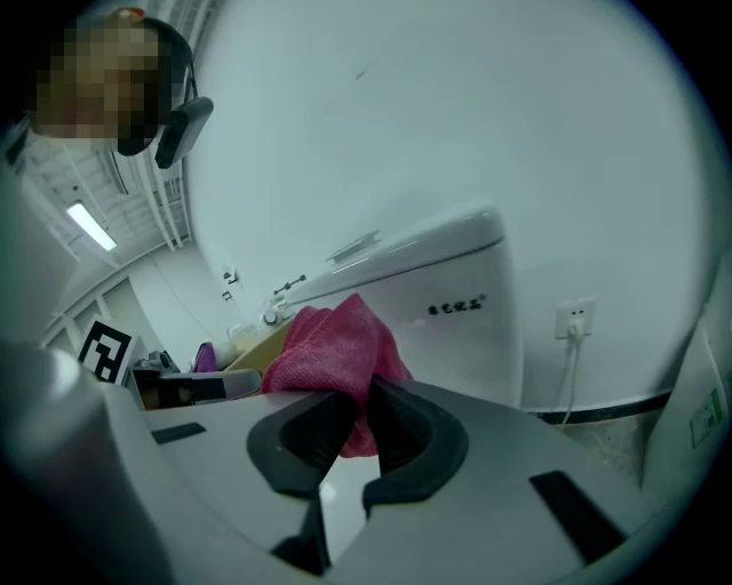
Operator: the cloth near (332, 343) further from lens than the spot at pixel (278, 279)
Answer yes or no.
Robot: No
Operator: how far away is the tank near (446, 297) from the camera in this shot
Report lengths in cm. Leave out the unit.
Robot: 13.2
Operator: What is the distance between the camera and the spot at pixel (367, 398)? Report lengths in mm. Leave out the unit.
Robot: 94
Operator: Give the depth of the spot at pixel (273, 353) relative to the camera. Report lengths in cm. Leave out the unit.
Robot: 38.1
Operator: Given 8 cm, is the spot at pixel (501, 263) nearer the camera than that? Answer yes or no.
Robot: No
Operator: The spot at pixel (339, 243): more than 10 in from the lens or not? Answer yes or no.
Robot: Yes
